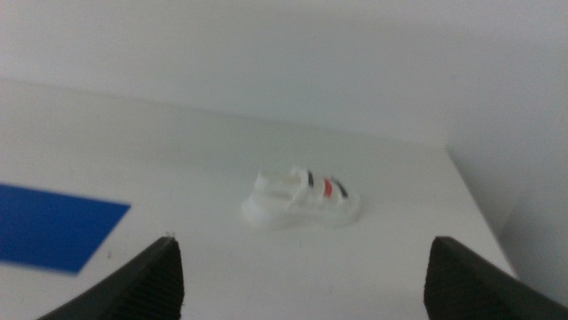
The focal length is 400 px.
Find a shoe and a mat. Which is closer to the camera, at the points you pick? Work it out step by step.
Shoe: at (299, 200), depth ≈ 41.8 cm
Mat: at (53, 226), depth ≈ 36.8 cm
Compare the depths: 36.8 < 41.8
Closer to the camera: mat
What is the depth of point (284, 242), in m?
0.388
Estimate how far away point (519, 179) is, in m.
0.670
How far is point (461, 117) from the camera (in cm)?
63.1
